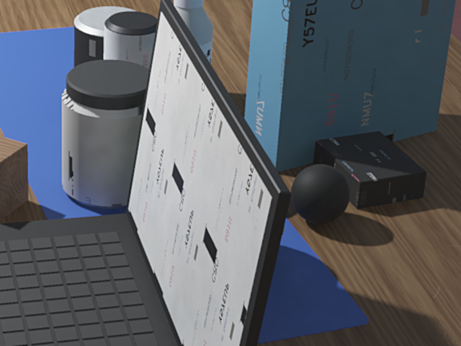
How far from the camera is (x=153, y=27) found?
121.3 cm

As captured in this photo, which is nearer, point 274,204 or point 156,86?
point 274,204

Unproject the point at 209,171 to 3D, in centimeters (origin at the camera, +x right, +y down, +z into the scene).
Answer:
(-1.5, -0.1, 91.9)

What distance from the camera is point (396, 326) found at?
3.416ft

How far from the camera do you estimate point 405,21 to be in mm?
1269

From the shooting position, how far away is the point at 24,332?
982 millimetres

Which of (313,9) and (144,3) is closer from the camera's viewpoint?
(313,9)

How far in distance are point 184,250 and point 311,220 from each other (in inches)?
8.67

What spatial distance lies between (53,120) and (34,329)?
15.18 inches

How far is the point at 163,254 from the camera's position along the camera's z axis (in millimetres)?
1026

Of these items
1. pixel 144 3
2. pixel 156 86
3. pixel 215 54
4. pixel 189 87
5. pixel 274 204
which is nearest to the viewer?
pixel 274 204

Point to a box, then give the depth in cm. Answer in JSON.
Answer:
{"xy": [372, 169], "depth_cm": 121.6}

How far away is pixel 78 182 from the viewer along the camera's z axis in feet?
3.826

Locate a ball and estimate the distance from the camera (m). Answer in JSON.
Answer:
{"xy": [320, 194], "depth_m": 1.145}

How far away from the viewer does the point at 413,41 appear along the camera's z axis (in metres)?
1.287

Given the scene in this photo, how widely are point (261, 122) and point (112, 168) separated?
177 mm

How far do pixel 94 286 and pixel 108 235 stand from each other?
0.080m

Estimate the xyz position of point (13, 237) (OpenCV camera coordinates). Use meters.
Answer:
(-0.183, 0.054, 1.101)

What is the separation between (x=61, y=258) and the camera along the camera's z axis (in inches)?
42.32
